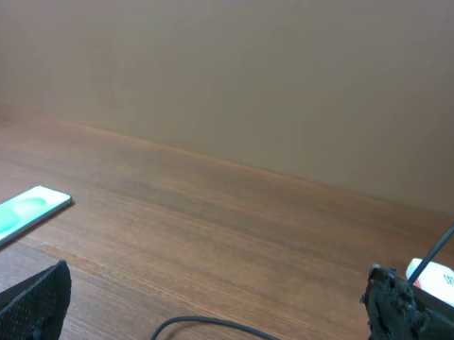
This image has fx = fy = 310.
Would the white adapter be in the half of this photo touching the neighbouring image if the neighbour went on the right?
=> yes
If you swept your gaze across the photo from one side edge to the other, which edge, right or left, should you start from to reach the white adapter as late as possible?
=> left
